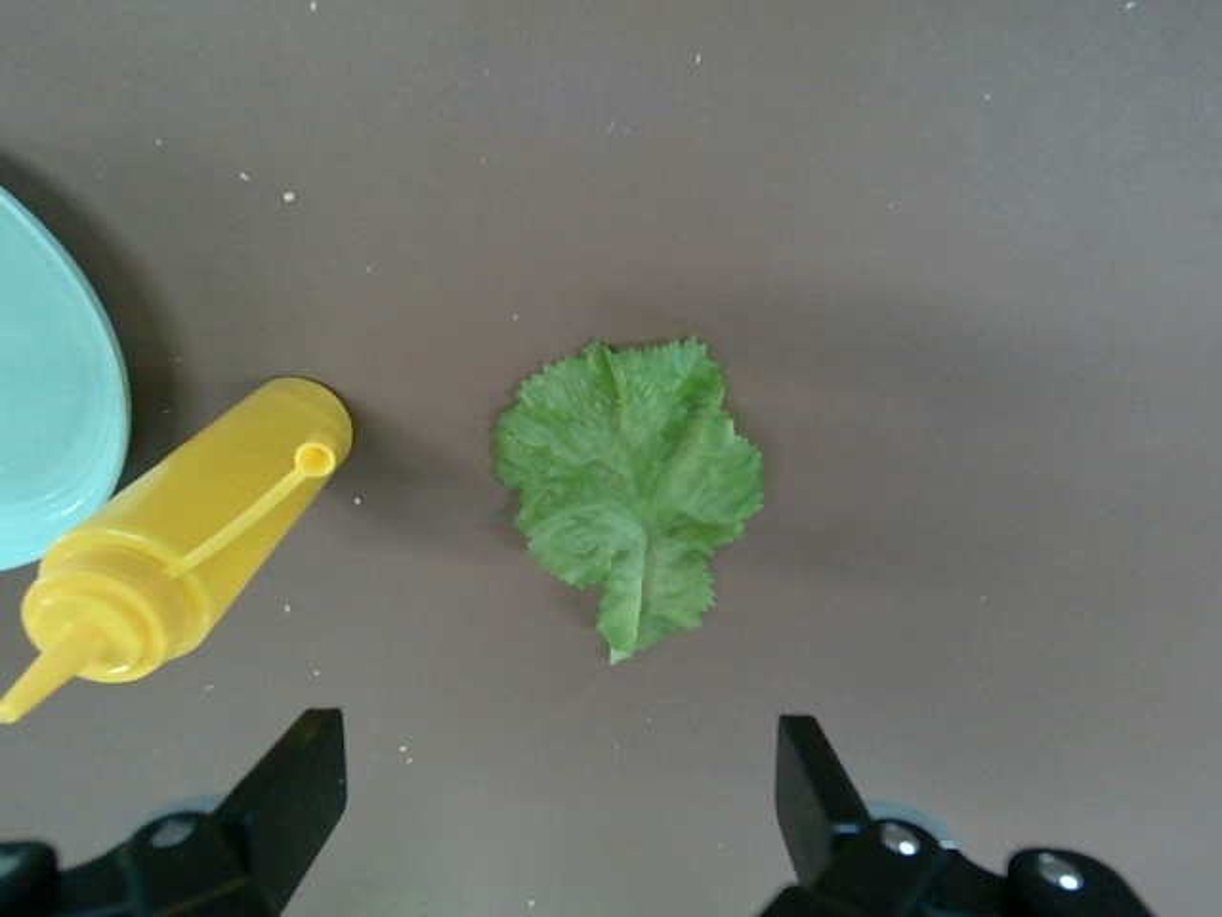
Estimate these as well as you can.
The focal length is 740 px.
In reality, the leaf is 107 millimeters wide.
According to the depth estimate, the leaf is 334 millimeters from the camera.
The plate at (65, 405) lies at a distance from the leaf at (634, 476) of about 251 millimeters.
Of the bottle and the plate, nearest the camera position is the bottle.
